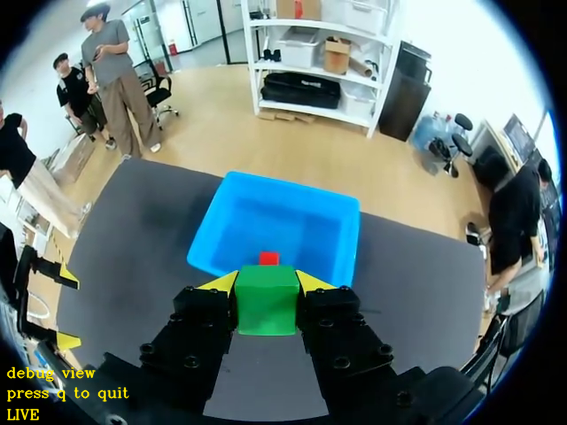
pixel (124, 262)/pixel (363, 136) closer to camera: pixel (124, 262)
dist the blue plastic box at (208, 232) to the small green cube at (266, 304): 21 centimetres
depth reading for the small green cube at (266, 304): 9 centimetres
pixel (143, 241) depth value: 33 centimetres
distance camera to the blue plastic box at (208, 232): 28 centimetres
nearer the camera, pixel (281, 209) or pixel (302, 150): pixel (281, 209)
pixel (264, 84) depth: 144 centimetres
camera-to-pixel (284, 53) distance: 104 centimetres
